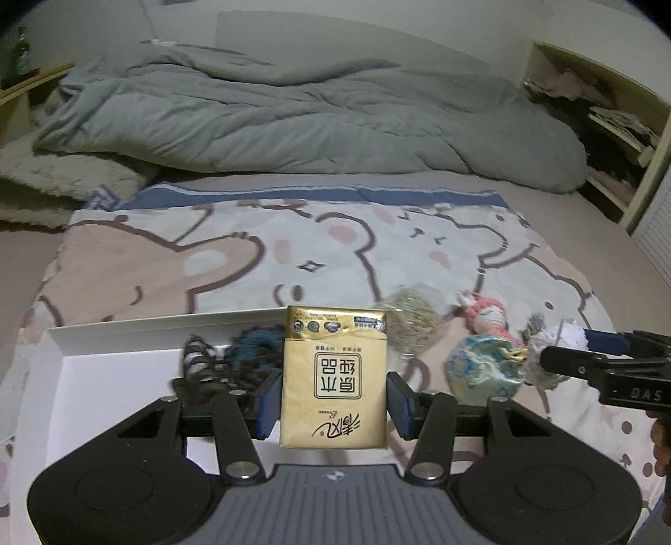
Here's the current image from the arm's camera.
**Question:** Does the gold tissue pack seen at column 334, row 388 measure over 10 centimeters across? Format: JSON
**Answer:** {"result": false}

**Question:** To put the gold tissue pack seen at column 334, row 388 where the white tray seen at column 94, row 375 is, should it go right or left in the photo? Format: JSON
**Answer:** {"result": "left"}

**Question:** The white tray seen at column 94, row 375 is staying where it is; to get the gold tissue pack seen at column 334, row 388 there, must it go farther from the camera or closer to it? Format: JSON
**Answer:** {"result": "farther"}

